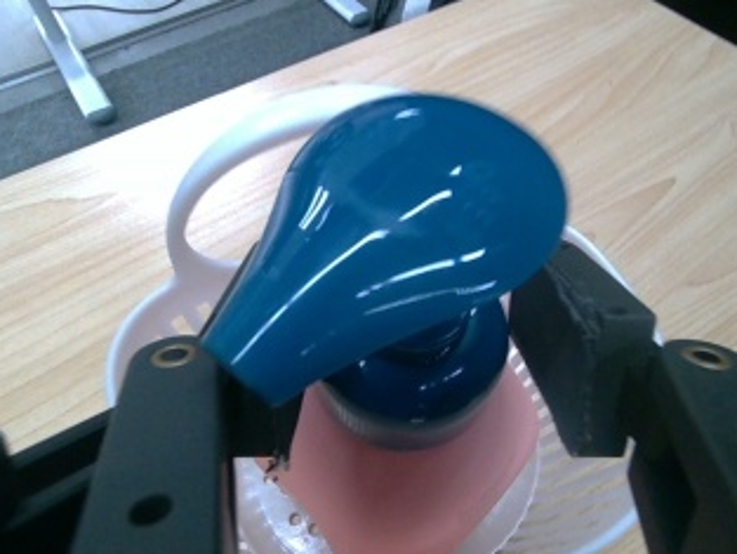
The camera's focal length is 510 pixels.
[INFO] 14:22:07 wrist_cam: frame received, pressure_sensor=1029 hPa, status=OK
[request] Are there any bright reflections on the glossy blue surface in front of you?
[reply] Yes, several bright white streaks of light reflect off it.
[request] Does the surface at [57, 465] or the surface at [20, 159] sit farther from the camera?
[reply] The surface at [20, 159]
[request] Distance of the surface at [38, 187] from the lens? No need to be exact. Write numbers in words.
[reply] Twenty-nine centimetres
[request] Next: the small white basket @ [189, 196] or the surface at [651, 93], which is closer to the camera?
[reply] The small white basket @ [189, 196]
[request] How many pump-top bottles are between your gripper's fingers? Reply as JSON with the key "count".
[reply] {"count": 1}
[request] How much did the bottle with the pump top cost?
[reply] I can't tell its price from the photo.
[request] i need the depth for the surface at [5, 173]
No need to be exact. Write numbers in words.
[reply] One hundred eighteen centimetres
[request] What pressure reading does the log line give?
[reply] The log line gives a pressure reading of 1029 hPa.
